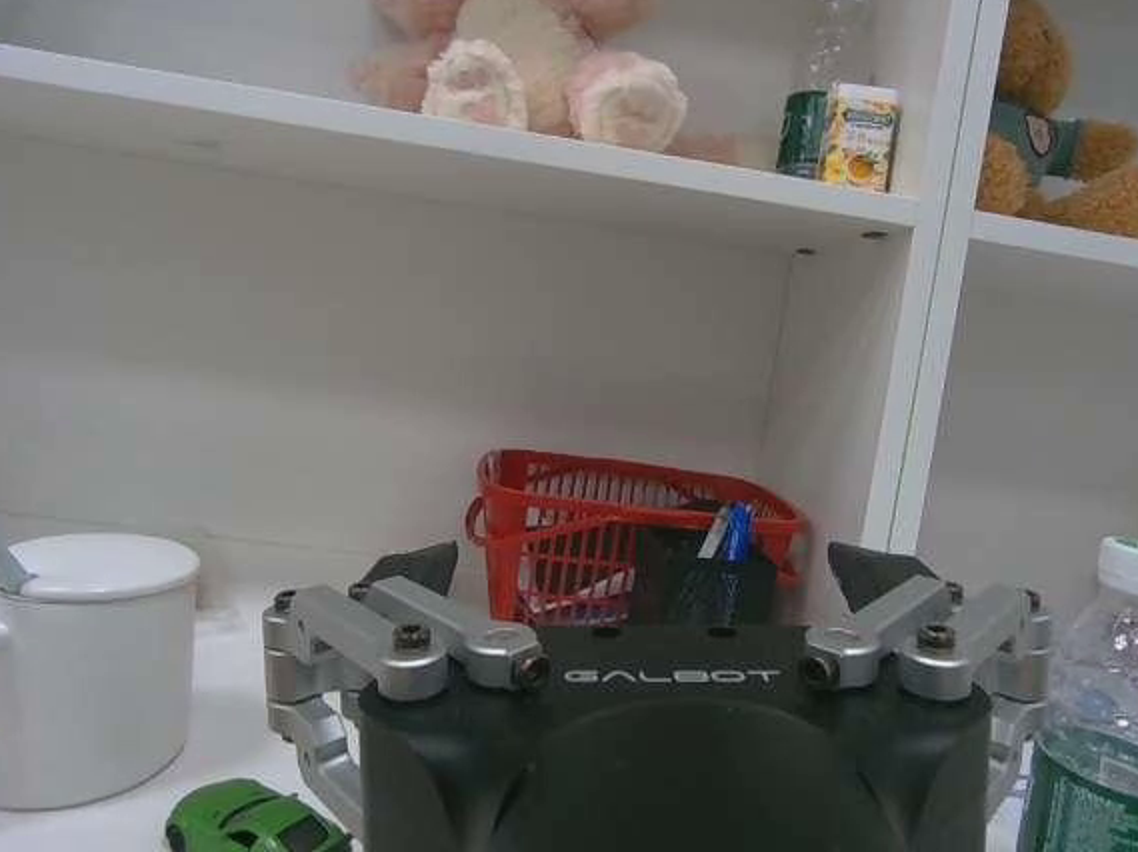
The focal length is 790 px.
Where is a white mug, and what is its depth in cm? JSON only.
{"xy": [85, 657], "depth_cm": 33.1}
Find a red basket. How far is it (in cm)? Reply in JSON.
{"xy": [565, 517], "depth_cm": 54.9}
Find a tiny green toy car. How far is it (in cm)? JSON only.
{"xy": [227, 817], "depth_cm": 31.5}
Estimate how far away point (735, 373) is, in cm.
73.2
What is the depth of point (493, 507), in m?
0.556
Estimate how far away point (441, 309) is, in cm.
70.3
